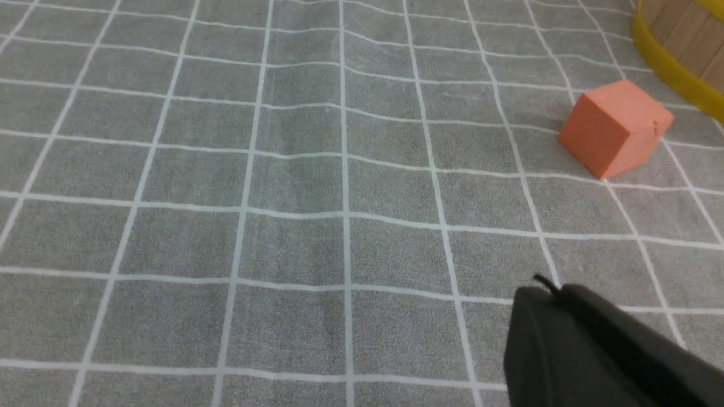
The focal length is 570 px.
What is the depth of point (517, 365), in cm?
10.9
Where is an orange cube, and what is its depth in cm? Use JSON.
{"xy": [614, 127], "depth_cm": 29.9}
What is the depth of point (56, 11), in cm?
36.0
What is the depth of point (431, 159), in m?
0.310
